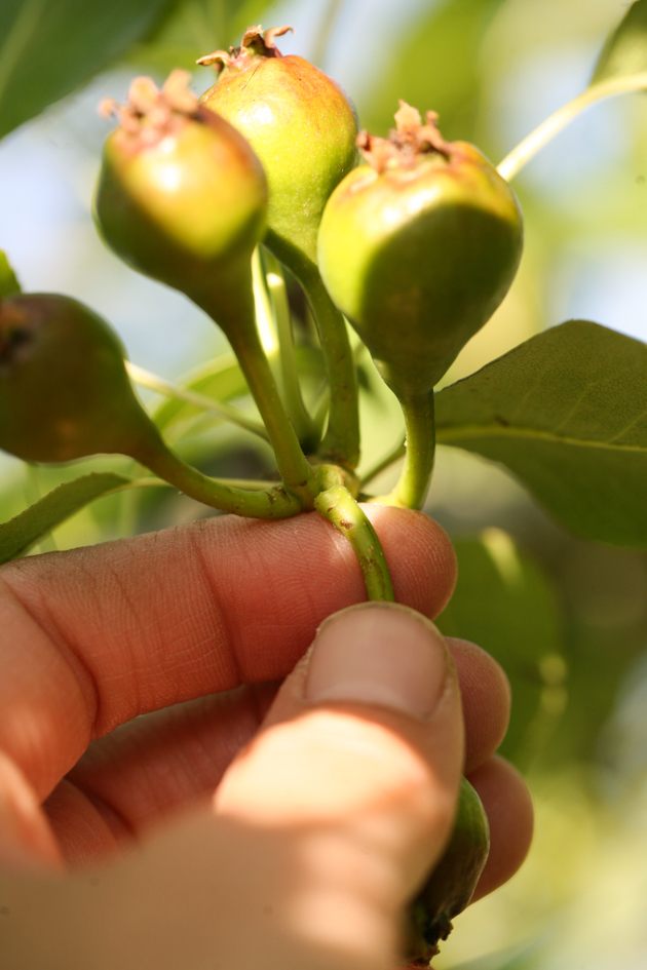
Is the brown calyx remnant at (154, 108) less than 5 inches out from the lens? Answer yes or no. -> No.
Camera-to-fruit stem at (260, 380) range in inches? Number only. -> 7.2
Tell me how far into the scene the surface at (477, 725) sits, measured from the camera. Measure in inches. Number only. -> 8.6
How do the surface at (432, 712) and the surface at (395, 532) compare, which is closer to the camera? -> surface at (432, 712)
Find the real distance, not the image one, between the fruit stem at (260, 380) and the brown calyx remnant at (154, 108). Measure in inches. Number only. -> 1.4
